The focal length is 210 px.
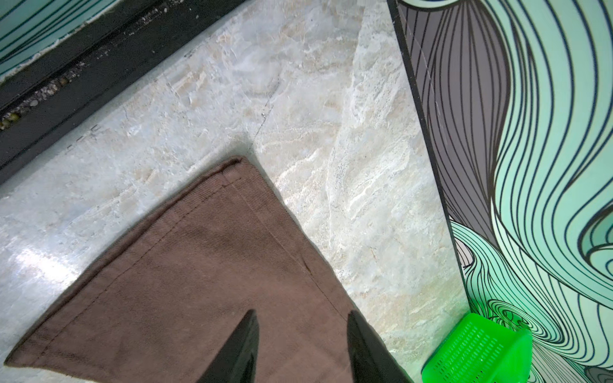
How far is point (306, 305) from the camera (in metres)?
0.276

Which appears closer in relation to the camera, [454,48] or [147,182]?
[147,182]

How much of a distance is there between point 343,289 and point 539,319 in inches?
16.92

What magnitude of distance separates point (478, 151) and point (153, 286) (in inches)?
15.15

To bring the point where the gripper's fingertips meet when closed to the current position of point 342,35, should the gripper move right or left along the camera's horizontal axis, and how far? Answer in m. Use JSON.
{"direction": "right", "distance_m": 0.038}

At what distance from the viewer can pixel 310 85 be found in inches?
7.74

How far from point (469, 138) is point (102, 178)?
37.5cm

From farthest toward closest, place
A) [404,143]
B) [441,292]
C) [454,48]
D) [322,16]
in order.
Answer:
[441,292]
[404,143]
[454,48]
[322,16]

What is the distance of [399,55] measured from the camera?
0.758 ft

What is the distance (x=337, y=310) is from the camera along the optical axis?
305 mm

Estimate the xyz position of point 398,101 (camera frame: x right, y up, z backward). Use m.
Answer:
(0.111, 0.103, -0.247)

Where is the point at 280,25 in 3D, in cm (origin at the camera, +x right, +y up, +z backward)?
(-1.7, 12.9, -17.2)

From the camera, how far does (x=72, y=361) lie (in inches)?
6.88

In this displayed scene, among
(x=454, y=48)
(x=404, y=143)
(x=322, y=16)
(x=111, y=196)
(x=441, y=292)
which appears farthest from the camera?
(x=441, y=292)

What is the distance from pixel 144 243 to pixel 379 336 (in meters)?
0.388

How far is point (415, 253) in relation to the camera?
35.3cm

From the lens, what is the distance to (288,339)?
0.279m

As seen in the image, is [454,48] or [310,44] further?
[454,48]

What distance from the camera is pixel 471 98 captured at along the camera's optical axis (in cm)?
23.8

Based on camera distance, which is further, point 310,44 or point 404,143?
point 404,143

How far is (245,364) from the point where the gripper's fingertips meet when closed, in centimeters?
2.8

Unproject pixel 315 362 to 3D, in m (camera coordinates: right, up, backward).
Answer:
(0.020, -0.228, -0.318)

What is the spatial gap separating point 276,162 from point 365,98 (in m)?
0.115

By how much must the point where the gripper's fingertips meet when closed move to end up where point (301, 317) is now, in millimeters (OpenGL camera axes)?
(0, -93, -184)

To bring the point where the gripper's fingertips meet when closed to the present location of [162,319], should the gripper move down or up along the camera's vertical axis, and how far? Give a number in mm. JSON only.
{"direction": "down", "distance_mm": 54}

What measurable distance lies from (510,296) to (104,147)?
2.164 ft

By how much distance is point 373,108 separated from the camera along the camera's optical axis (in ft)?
0.770
